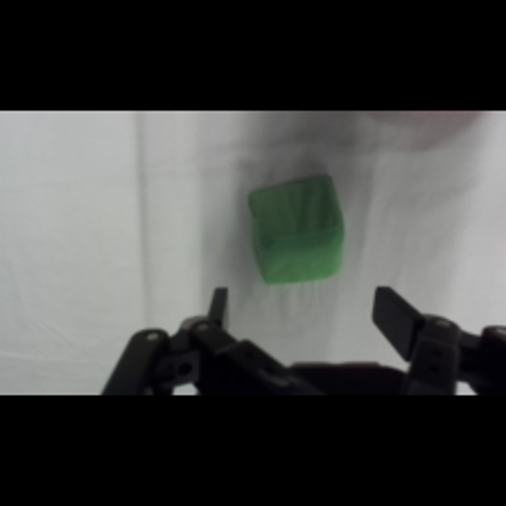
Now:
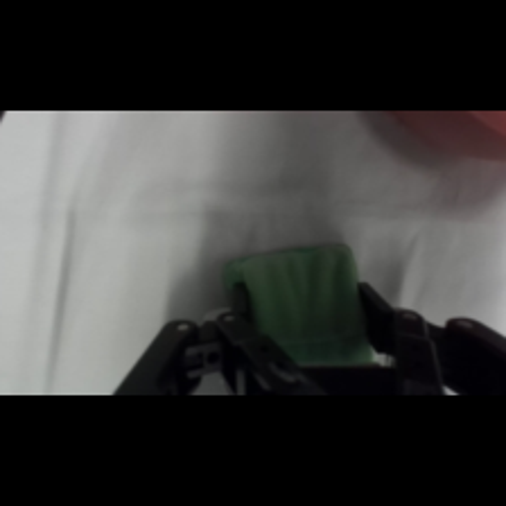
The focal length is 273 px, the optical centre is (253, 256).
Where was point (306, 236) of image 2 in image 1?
[305, 172]
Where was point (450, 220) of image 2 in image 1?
[411, 151]
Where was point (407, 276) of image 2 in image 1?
[377, 195]
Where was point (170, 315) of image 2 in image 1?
[222, 229]
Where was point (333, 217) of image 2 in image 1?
[323, 158]
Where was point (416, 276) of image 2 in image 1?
[383, 194]
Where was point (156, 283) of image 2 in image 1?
[212, 210]
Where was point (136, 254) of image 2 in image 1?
[198, 193]
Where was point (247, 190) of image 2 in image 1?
[264, 144]
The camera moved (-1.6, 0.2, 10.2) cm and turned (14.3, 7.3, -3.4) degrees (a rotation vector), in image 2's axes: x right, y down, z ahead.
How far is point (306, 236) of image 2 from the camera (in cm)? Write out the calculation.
In image 1: (305, 172)
Lens distortion: small
Corrected for the turn = (305, 172) rotated by (-14.3, -7.3, 3.4) degrees = (271, 245)
Disparity in x = 271 - 306 = -35 px
Pixels from centre = 271 - 253 = 18 px
Depth = (focal length * move right - pixels from centre * move ahead) / disparity = (273 * (-1.6) - 18 * 10.2) / (-35) = (-436.8 - 183.6) / (-35) = -620.4 / (-35) = 17.7 cm
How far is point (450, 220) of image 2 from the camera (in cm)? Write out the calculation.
In image 1: (411, 151)
Lens distortion: small
Corrected for the turn = (411, 151) rotated by (-14.3, -7.3, 3.4) degrees = (364, 235)
Disparity in x = 364 - 450 = -86 px
Pixels from centre = 364 - 253 = 111 px
Depth = (focal length * move right - pixels from centre * move ahead) / disparity = (273 * (-1.6) - 111 * 10.2) / (-86) = (-436.8 - 1132.2) / (-86) = -1569 / (-86) = 18.2 cm
